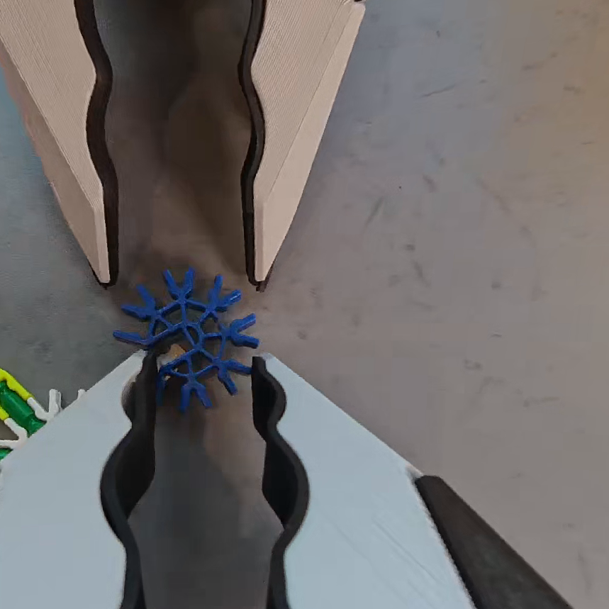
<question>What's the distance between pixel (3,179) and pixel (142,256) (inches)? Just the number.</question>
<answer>1.9</answer>
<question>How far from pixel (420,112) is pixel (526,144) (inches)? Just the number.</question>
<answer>1.3</answer>
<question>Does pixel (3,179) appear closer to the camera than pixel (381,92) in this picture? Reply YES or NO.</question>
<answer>YES</answer>
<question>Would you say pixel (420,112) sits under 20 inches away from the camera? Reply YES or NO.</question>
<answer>YES</answer>
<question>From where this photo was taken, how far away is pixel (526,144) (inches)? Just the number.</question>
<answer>7.9</answer>
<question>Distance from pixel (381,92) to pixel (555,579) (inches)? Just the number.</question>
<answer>5.9</answer>
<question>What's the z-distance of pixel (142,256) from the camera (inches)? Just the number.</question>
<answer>6.6</answer>
